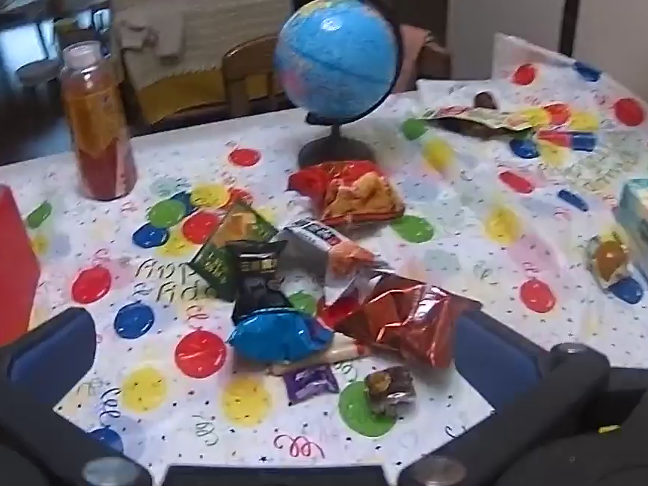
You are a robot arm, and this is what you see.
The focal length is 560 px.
1. Compared to 7 cm, is the globe wider?
yes
2. What's the distance from my viewpoint to the globe?
approximately 55.4 cm
3. Compute the depth of the shiny brown snack bag in camera coordinates.
approximately 41.0 cm
